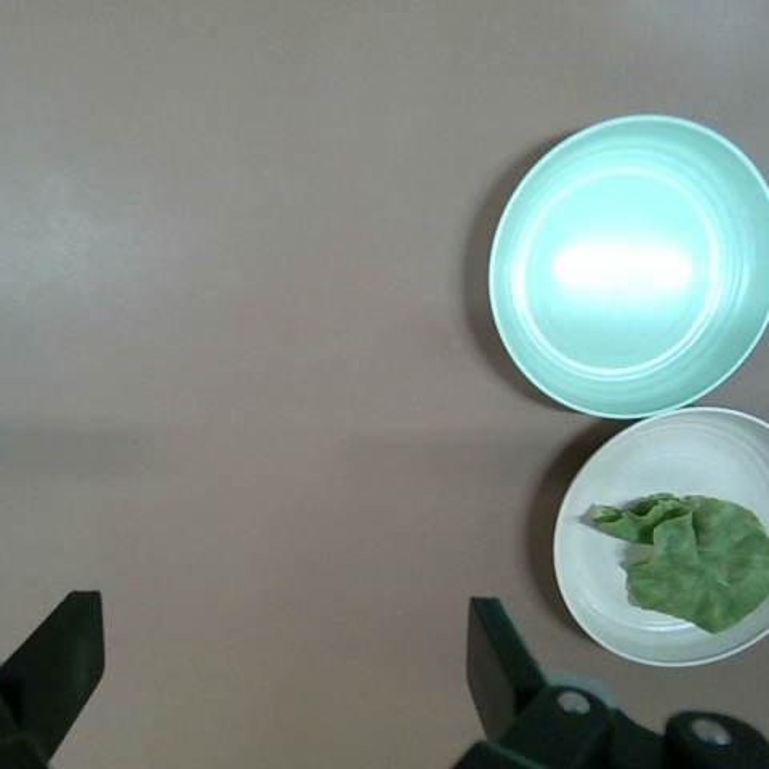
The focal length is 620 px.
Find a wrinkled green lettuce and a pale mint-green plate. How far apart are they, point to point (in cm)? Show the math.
Wrinkled green lettuce: at (707, 575), depth ≈ 46.0 cm
Pale mint-green plate: at (635, 273), depth ≈ 43.3 cm
Difference across the image ≈ 23.1 cm
Depth difference = 46.0 − 43.3 = 2.7 cm
Straight-line distance = √(difference across the image² + depth difference²) = √(23.1² + 2.7²) = 23.3 cm
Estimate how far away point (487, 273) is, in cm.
43.5
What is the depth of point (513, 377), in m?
0.45
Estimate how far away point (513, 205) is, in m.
0.41
